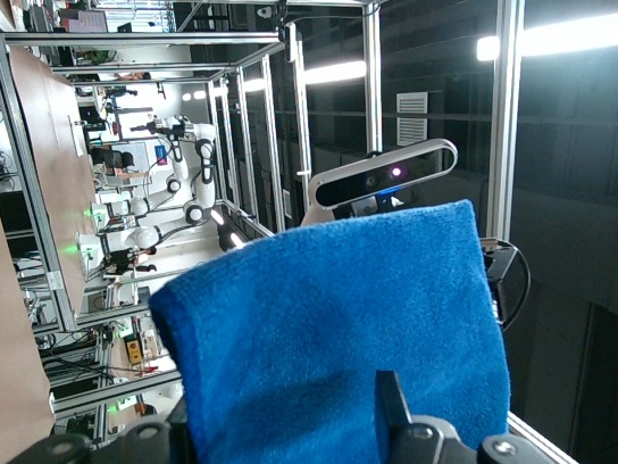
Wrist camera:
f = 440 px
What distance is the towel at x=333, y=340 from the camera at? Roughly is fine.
148 mm
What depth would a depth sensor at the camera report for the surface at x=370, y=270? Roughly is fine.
156 mm
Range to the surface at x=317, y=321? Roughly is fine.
145 mm
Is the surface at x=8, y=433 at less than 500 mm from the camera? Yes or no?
no
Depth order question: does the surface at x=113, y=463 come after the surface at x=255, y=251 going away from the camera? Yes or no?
no
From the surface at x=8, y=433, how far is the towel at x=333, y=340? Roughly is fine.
1124 mm
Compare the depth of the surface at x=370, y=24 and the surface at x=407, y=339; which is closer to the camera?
the surface at x=407, y=339
